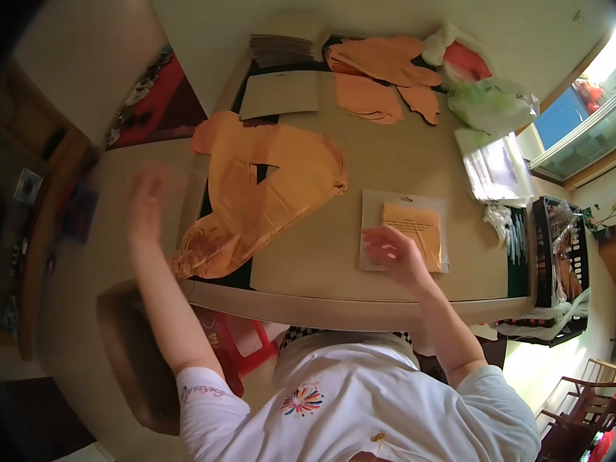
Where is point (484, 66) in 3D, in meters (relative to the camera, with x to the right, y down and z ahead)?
(0.615, -0.600, 0.511)

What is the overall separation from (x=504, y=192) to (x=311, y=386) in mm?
615

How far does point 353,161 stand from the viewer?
0.483m

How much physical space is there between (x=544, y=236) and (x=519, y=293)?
0.199 m

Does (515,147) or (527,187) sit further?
(515,147)

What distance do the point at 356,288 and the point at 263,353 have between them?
0.696 meters

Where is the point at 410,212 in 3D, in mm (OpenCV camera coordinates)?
(211, -38, 457)

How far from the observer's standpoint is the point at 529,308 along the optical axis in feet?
1.359

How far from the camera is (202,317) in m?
0.613

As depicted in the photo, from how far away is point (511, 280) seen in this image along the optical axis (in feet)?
1.392

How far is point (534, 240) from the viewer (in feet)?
1.445

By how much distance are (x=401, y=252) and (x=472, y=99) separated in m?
0.510

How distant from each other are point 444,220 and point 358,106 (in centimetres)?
34.8

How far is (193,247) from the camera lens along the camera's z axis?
45.7cm

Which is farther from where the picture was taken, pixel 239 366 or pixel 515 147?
pixel 239 366

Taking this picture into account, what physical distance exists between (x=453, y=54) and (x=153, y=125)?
6.387 feet

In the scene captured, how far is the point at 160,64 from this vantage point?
5.073 ft

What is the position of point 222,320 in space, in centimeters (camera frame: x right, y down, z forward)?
(-28.9, 29.7, 71.4)

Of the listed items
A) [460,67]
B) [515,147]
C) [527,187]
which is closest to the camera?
[527,187]

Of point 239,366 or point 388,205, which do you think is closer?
point 388,205

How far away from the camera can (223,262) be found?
1.461 ft

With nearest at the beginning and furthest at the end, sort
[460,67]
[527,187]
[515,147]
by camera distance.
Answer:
[527,187] < [515,147] < [460,67]

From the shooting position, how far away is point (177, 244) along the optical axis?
0.462 m
